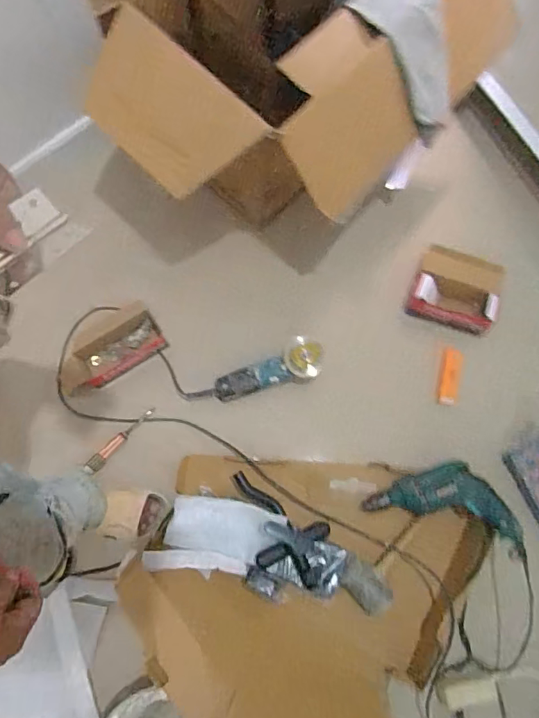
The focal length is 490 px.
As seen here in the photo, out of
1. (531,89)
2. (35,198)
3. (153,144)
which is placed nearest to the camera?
(35,198)

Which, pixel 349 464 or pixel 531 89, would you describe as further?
pixel 531 89

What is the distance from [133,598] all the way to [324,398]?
580 millimetres

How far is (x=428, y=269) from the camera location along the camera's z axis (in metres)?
1.179

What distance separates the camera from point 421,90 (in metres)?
0.939

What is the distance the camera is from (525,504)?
105.5 centimetres

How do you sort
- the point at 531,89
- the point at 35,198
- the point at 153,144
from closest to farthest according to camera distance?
1. the point at 35,198
2. the point at 153,144
3. the point at 531,89

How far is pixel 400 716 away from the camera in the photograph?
943 millimetres

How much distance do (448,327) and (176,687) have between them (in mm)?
940

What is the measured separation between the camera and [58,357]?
3.807 feet

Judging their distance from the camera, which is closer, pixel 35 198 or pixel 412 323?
pixel 35 198

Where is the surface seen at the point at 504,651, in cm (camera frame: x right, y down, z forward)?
(46.7, 58.2, 96.9)

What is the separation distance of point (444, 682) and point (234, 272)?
999 millimetres

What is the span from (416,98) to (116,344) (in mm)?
825

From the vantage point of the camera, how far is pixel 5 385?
112.5cm

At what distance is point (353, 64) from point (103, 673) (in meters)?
1.248

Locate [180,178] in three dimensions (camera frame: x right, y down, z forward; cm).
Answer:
(-16.5, -33.3, 90.2)

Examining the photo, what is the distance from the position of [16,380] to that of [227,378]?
49.2 centimetres

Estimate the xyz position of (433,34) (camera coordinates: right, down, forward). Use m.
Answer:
(0.308, -0.611, 0.918)

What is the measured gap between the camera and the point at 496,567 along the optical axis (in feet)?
3.130

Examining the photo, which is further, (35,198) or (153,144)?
(153,144)

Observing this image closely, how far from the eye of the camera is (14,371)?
3.730 feet

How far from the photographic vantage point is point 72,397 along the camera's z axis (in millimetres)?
1129
